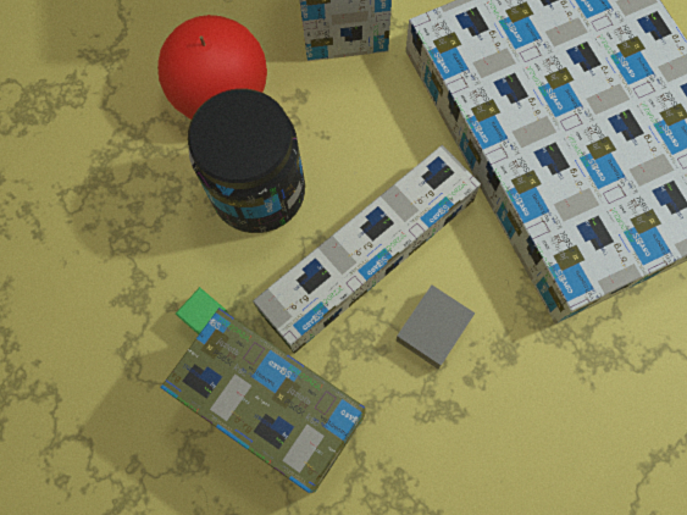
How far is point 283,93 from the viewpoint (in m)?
0.67

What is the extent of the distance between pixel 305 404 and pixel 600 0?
15.30 inches

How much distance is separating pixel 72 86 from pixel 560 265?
41.9cm

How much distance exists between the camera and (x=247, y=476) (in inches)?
22.99

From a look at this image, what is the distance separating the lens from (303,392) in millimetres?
523

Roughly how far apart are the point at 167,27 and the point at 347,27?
0.16m

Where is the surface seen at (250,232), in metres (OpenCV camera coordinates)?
(-0.072, -0.019, 0.625)

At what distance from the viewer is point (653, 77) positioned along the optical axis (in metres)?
0.61

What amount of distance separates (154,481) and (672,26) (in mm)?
521

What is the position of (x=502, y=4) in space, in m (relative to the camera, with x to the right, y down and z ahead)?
(0.125, -0.199, 0.627)

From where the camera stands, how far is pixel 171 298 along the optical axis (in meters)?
0.62

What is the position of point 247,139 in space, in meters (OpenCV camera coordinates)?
(-0.064, -0.078, 0.536)

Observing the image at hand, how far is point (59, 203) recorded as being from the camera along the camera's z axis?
0.64m

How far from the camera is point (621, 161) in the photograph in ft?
1.93

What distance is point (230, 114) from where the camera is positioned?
0.54 m

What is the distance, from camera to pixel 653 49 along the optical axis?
0.61 m
